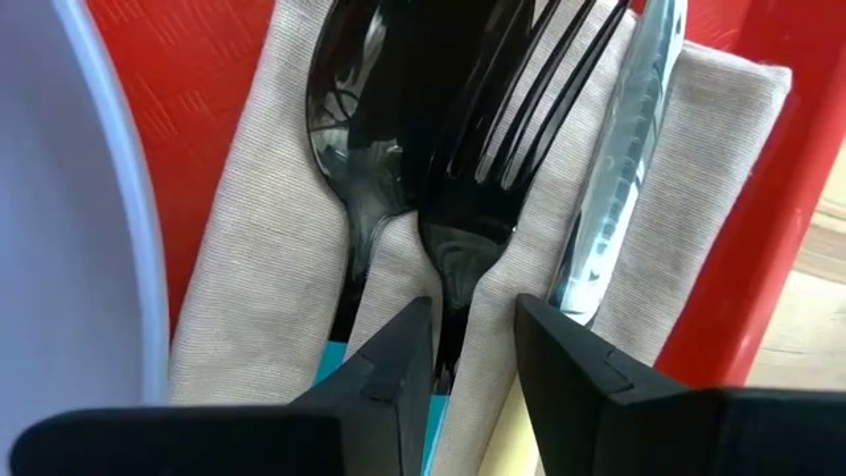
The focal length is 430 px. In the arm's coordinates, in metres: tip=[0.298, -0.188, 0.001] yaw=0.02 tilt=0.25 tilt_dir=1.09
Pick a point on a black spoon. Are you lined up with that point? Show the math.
Black spoon: pixel (357, 119)
Spot straight below the gripper: (470, 311)
Offset right in the image ≈ -0.027 m
Offset up in the image ≈ 0.046 m
Image right, in the arm's axes = (cos(yaw), sin(yaw)) = (cos(0.02), sin(0.02)) = (1.000, 0.020)
Image up, in the arm's axes = (-sin(yaw), cos(yaw)) = (-0.020, 1.000)
Move = offset right * image right + offset up * image up = -0.027 * (1.000, 0.020) + 0.046 * (-0.020, 1.000) = (-0.028, 0.045) m
Goal = tip + move = (0.298, -0.188) + (-0.028, 0.045) = (0.270, -0.143) m
Distance to move = sqrt((-0.028)^2 + 0.045^2) = 0.053 m
Lined up (within 0.02 m)? 0.053 >= 0.02, so no
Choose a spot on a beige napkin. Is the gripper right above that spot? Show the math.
Beige napkin: pixel (251, 265)
Spot straight below the gripper: (470, 311)
Offset right in the image ≈ -0.051 m
Offset up in the image ≈ 0.014 m
Image right, in the arm's axes = (cos(yaw), sin(yaw)) = (cos(0.02), sin(0.02)) = (1.000, 0.020)
Image up, in the arm's axes = (-sin(yaw), cos(yaw)) = (-0.020, 1.000)
Move = offset right * image right + offset up * image up = -0.051 * (1.000, 0.020) + 0.014 * (-0.020, 1.000) = (-0.051, 0.013) m
Goal = tip + move = (0.298, -0.188) + (-0.051, 0.013) = (0.247, -0.175) m
Distance to move = sqrt((-0.051)^2 + 0.013^2) = 0.053 m
Lined up (within 0.02 m)? 0.053 >= 0.02, so no
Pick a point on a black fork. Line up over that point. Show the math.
Black fork: pixel (465, 243)
Spot straight below the gripper: (470, 311)
Offset right in the image ≈ -0.003 m
Offset up in the image ≈ 0.018 m
Image right, in the arm's axes = (cos(yaw), sin(yaw)) = (cos(0.02), sin(0.02)) = (1.000, 0.020)
Image up, in the arm's axes = (-sin(yaw), cos(yaw)) = (-0.020, 1.000)
Move = offset right * image right + offset up * image up = -0.003 * (1.000, 0.020) + 0.018 * (-0.020, 1.000) = (-0.003, 0.018) m
Goal = tip + move = (0.298, -0.188) + (-0.003, 0.018) = (0.295, -0.170) m
Distance to move = sqrt((-0.003)^2 + 0.018^2) = 0.018 m
Lined up already (within 0.02 m)? 0.018 < 0.02, so yes
